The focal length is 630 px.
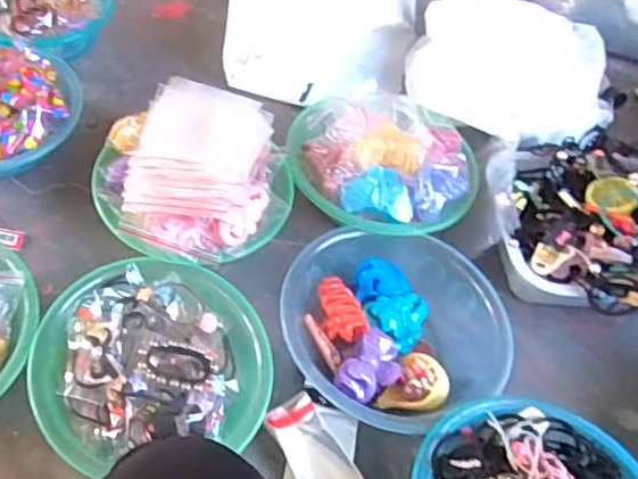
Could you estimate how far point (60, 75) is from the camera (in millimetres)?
809

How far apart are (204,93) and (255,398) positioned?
377mm

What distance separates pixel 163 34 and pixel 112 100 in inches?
7.72

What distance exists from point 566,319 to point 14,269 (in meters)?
0.66

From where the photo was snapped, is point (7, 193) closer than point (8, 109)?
No

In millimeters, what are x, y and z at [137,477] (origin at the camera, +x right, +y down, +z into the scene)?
(-117, 152, 395)

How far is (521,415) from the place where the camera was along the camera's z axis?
67.2 centimetres

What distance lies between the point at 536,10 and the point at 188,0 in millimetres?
564

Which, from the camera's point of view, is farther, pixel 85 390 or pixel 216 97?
pixel 216 97

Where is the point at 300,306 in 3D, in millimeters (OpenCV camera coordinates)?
(-26, 76, 733)

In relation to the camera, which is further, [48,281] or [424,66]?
[424,66]

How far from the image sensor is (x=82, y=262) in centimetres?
74.9

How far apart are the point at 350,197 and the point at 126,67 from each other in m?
0.44

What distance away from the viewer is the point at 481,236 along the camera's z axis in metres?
0.82

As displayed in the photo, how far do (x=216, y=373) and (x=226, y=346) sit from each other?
0.03 metres

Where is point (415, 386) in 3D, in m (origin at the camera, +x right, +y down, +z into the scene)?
(0.094, 0.152, 0.698)

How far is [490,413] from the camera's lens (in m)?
0.65

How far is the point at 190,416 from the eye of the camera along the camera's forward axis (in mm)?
609

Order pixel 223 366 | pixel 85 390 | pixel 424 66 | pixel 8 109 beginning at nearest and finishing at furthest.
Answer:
pixel 85 390
pixel 223 366
pixel 8 109
pixel 424 66

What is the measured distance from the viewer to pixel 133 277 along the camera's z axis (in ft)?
2.21

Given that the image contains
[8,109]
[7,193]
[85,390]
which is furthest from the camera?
[7,193]

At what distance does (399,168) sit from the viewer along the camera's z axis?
2.591 ft

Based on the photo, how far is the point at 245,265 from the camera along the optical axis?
795mm
